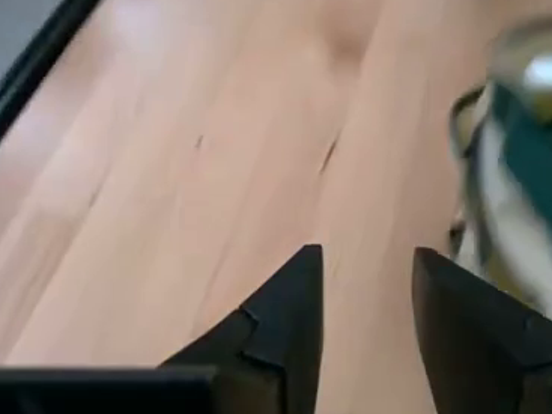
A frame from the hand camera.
Estimate the true distance between the point at (119, 193) and the point at (160, 179).
Answer: 2.7 cm
How much distance separates the camera from the point at (465, 365)?
Answer: 7.5 cm
i need the depth for the point at (257, 53)
Answer: 36.0 cm
In this picture, how far from the camera is the point at (394, 73)?
Answer: 33.1 cm
Calculate the distance from the point at (257, 53) to the point at (176, 131).
Answer: 8.5 cm
Is the separation between the point at (160, 179) and the camera under 60 cm? Yes or no?
Answer: Yes
distance camera the point at (119, 193)
Answer: 32.1 cm
